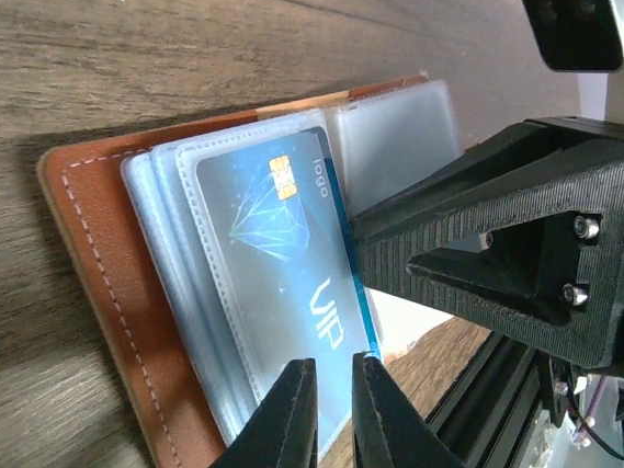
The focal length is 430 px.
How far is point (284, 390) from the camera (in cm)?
7.5
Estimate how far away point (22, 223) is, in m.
0.079
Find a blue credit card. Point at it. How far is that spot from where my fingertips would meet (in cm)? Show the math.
Where the fingertips would meet: pixel (335, 383), depth: about 9.5 cm
Blue credit card: pixel (287, 283), depth: about 11.6 cm
Forward = object depth - fingertip depth = 11.6 - 9.5 = 2.1 cm
Right of the fingertips: about -1.3 cm
Down from the fingertips: about -2.0 cm
Straight-line distance = sqrt(forward^2 + right^2 + down^2) = sqrt(2.1^2 + (-1.3)^2 + (-2.0)^2) = 3.2 cm
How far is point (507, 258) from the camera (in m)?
0.150
